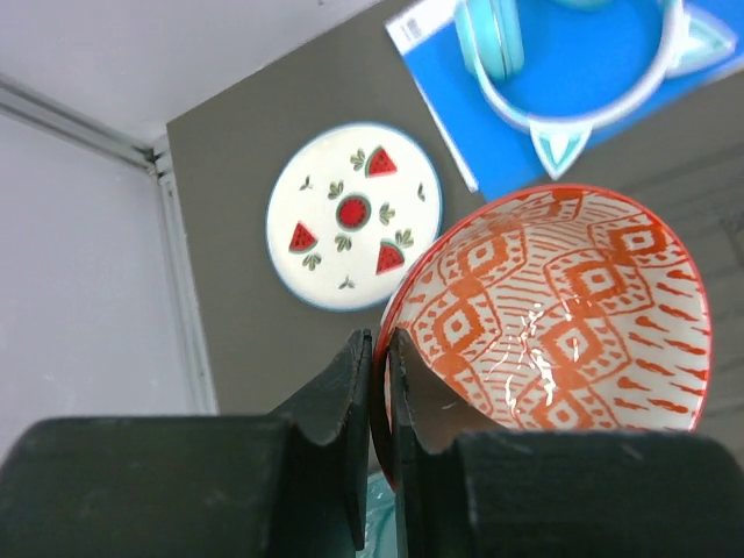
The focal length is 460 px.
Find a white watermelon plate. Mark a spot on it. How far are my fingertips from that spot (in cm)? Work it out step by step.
Where the fingertips would meet: pixel (380, 338), depth ≈ 14.9 cm
White watermelon plate: pixel (352, 216), depth ≈ 49.7 cm
Forward = object depth − fingertip depth = 49.7 − 14.9 = 34.8 cm
Right of the fingertips ≈ -2.8 cm
Down from the fingertips ≈ -8.8 cm
Straight-line distance = √(forward² + right² + down²) = √(34.8² + (-2.8)² + (-8.8)²) = 36.0 cm
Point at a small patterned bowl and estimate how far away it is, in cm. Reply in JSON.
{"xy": [558, 314], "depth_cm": 18.0}
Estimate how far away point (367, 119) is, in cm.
51.4
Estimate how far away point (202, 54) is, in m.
0.543
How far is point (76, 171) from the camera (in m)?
0.565
